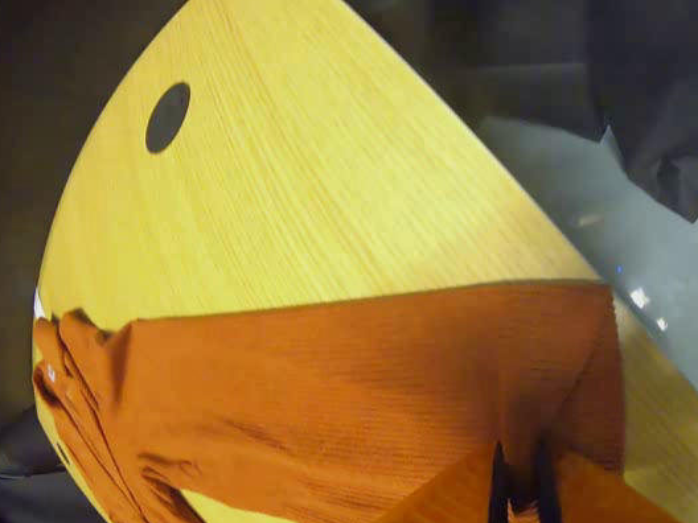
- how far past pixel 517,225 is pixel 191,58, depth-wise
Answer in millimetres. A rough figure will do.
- 137 mm
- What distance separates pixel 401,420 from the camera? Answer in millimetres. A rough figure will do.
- 151 mm
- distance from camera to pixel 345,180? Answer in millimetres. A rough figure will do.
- 169 mm
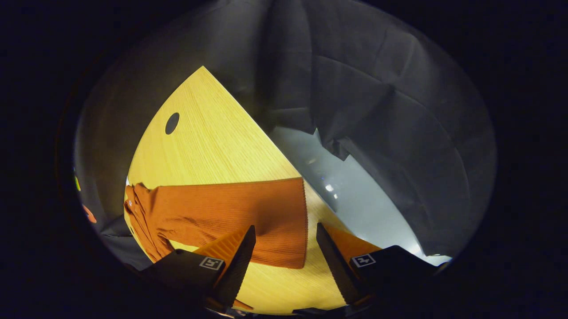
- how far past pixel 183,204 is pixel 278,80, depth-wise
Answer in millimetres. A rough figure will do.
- 327 mm
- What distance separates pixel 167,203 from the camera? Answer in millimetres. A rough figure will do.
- 202 mm
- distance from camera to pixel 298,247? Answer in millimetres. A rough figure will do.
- 133 mm
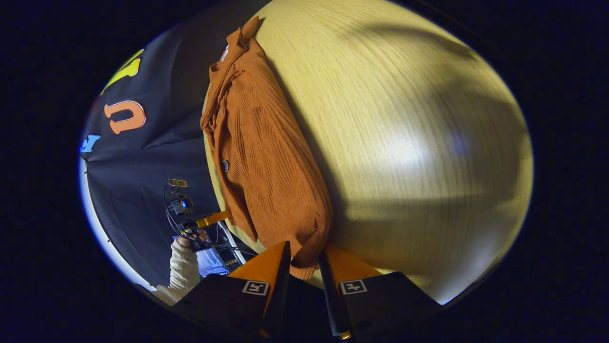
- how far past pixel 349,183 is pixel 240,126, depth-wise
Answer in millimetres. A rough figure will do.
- 107 mm
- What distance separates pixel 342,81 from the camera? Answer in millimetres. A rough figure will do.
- 90 mm
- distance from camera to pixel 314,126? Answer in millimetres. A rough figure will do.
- 122 mm
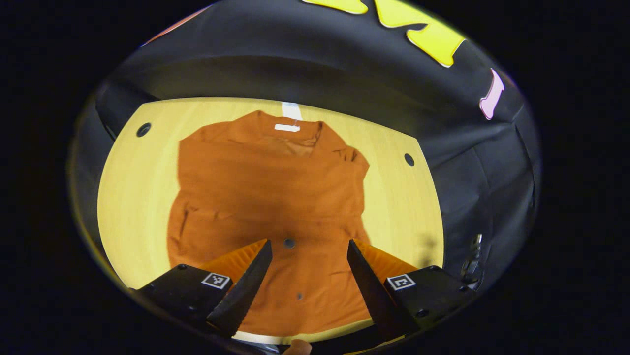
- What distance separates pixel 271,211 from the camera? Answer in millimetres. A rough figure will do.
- 268 mm
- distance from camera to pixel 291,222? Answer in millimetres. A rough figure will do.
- 271 mm
